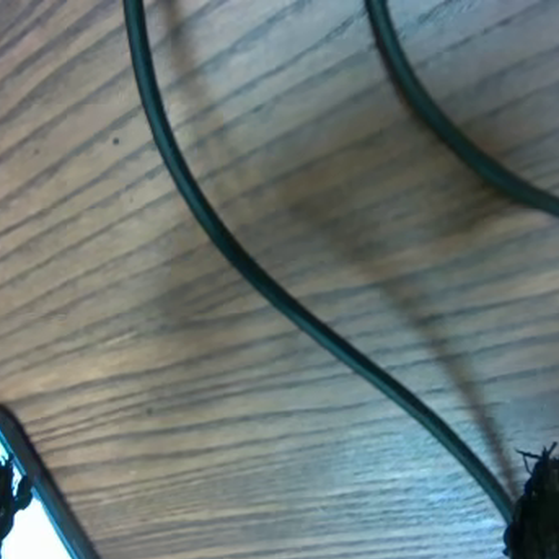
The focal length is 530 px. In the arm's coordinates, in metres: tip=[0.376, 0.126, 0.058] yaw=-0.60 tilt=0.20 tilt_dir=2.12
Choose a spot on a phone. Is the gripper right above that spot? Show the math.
Phone: pixel (49, 554)
Where the gripper would land: (312, 335)
Offset right in the picture ~ -0.095 m
Offset up in the picture ~ -0.097 m
Picture right, in the arm's axes = (cos(yaw), sin(yaw)) = (cos(-0.60), sin(-0.60)) = (0.825, -0.565)
Picture up, in the arm's axes = (-sin(yaw), cos(yaw)) = (0.565, 0.825)
Move = offset right * picture right + offset up * picture up = -0.095 * (0.825, -0.565) + (-0.097) * (0.565, 0.825) = (-0.133, -0.026) m
Goal = tip + move = (0.376, 0.126) + (-0.133, -0.026) = (0.243, 0.100) m
Length of the move = sqrt((-0.133)**2 + (-0.026)**2) = 0.136 m
Lined up (within 0.02 m)? 0.136 >= 0.02, so no
